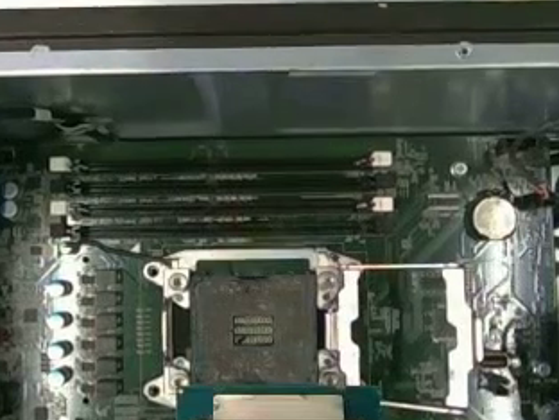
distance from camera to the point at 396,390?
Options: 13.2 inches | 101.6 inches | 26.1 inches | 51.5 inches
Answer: 13.2 inches
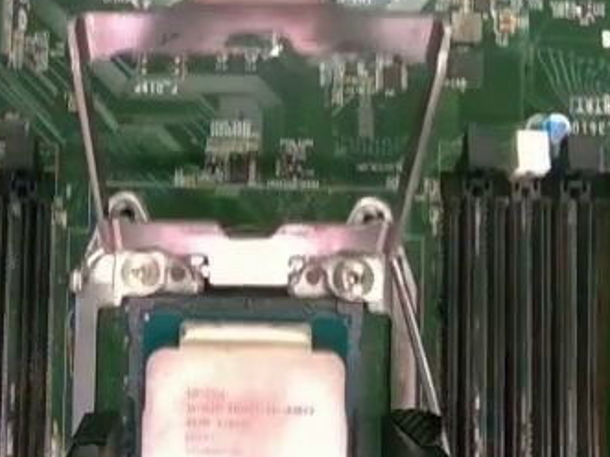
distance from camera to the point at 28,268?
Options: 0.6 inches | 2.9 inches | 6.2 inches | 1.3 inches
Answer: 6.2 inches
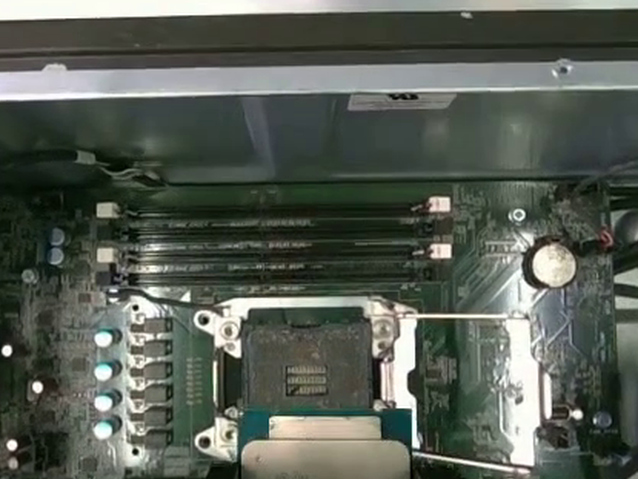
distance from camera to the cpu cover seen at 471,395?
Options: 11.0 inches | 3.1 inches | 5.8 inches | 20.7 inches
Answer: 11.0 inches
